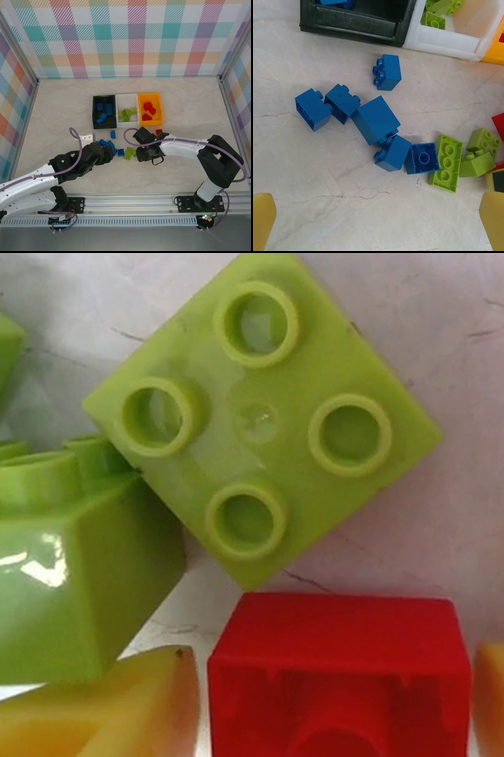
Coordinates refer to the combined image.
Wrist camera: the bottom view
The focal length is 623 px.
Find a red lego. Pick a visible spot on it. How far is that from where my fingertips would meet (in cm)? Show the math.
Where the fingertips would meet: at (334, 677), depth ≈ 9.3 cm
Red lego: at (338, 686), depth ≈ 7.8 cm
Ahead = object depth - fingertip depth = 7.8 - 9.3 = -1.5 cm
Right of the fingertips ≈ 0.0 cm
Down from the fingertips ≈ -0.5 cm
Straight-line distance = √(ahead² + right² + down²) = √((-1.5)² + 0.0² + (-0.5)²) = 1.6 cm
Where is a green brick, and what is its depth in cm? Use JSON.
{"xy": [2, 569], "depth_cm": 6.6}
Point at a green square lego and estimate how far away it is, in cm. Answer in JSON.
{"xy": [261, 426], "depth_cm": 7.3}
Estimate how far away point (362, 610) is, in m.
0.090
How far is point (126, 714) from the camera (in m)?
0.069
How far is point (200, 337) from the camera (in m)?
0.072
